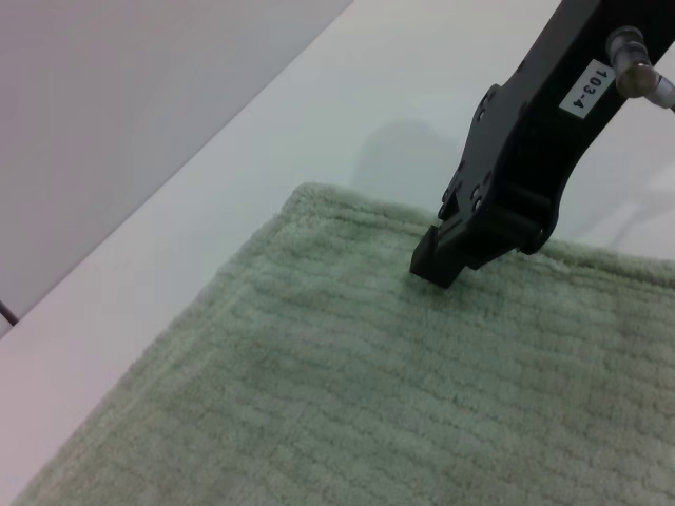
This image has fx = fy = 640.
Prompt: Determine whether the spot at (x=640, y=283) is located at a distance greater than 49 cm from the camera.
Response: No.

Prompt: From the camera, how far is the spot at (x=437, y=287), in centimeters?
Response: The camera is 28.3 cm from the spot at (x=437, y=287).

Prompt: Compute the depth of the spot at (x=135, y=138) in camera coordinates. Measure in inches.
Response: About 14.7 in.

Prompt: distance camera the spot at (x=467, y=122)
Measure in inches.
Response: The camera is 14.4 in from the spot at (x=467, y=122).

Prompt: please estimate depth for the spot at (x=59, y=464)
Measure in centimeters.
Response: Somewhere near 26.6 cm.

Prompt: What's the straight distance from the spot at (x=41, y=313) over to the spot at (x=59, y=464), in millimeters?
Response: About 105 mm.

